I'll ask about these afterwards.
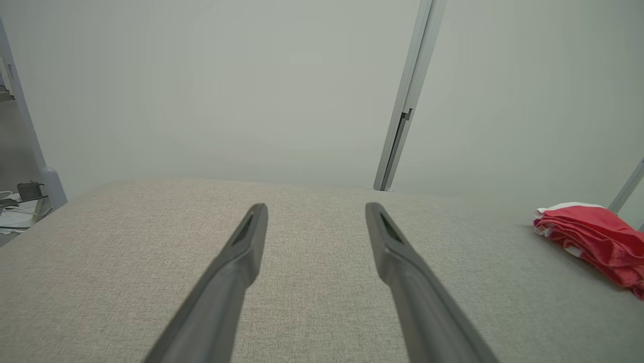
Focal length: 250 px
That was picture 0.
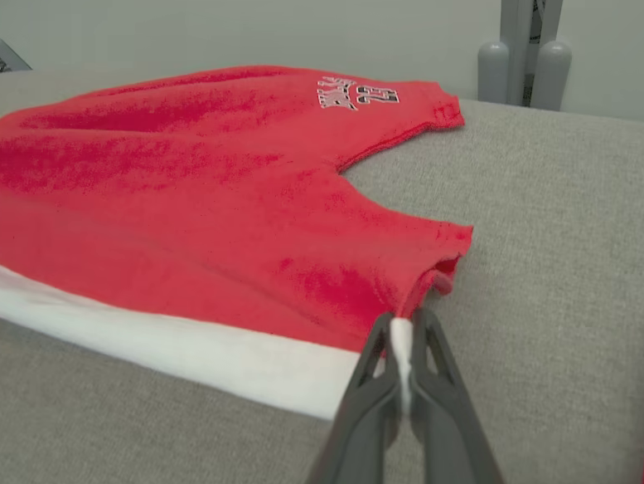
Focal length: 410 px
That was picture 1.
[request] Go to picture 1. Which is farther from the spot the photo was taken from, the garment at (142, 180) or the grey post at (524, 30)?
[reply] grey post
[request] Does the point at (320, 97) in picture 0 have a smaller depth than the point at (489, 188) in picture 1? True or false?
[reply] False
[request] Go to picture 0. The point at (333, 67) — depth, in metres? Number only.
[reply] 0.637
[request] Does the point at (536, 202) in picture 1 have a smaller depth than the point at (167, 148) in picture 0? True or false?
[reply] True
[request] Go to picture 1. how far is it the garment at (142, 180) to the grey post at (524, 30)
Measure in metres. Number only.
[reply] 0.452
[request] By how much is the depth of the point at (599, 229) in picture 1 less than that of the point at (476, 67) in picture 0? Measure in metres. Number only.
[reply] 0.486
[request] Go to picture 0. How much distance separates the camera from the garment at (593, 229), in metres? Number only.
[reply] 0.328
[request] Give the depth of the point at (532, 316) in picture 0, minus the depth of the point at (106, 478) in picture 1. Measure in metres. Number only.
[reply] 0.048
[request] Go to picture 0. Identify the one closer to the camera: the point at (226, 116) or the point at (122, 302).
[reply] point at (122, 302)
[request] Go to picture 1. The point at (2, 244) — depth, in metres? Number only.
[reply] 0.244
